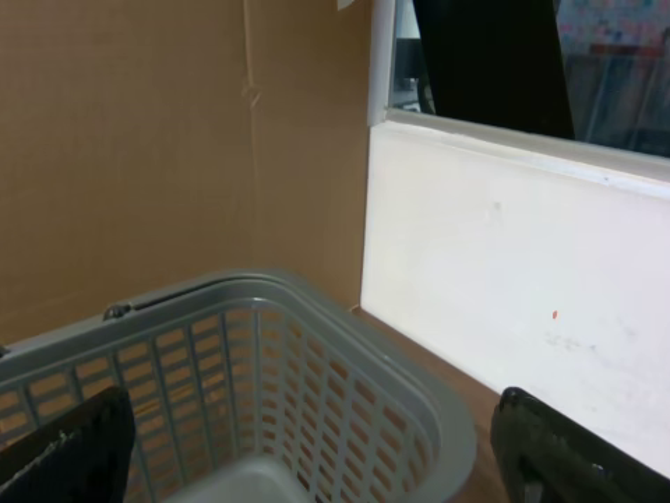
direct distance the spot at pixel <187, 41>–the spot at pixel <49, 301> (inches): 13.2
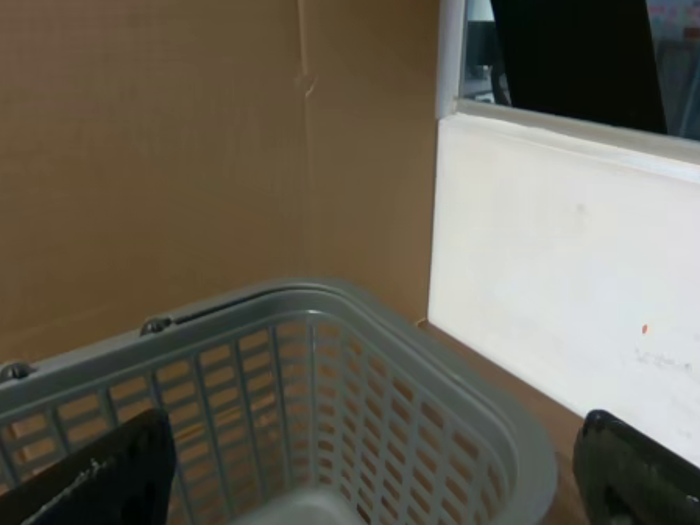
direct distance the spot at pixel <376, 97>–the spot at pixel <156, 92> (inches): 10.9
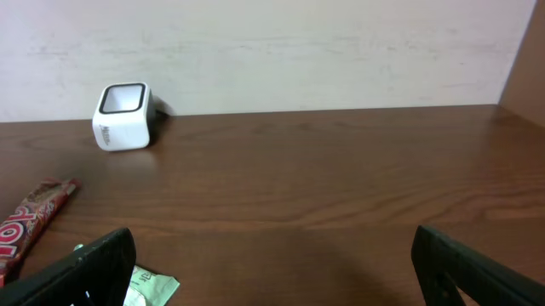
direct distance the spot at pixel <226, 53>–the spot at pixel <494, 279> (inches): 21.4
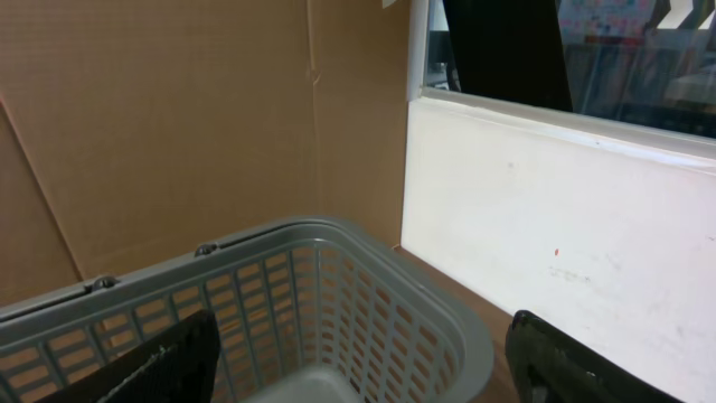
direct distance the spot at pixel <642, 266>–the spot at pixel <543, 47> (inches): 13.8
